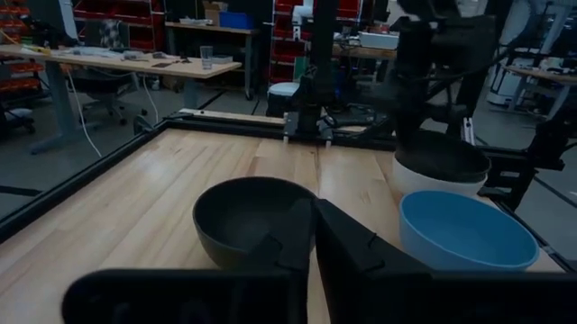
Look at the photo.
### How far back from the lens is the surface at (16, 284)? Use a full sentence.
In this image, the depth of the surface at (16, 284) is roughly 30.5 cm.

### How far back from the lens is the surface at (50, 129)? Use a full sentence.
In this image, the depth of the surface at (50, 129) is roughly 292.7 cm.

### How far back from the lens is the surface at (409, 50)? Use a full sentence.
In this image, the depth of the surface at (409, 50) is roughly 45.6 cm.

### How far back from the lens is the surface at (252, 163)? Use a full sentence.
In this image, the depth of the surface at (252, 163) is roughly 61.5 cm.

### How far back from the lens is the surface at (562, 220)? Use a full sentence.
In this image, the depth of the surface at (562, 220) is roughly 212.8 cm.

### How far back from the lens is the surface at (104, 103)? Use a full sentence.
In this image, the depth of the surface at (104, 103) is roughly 328.3 cm.

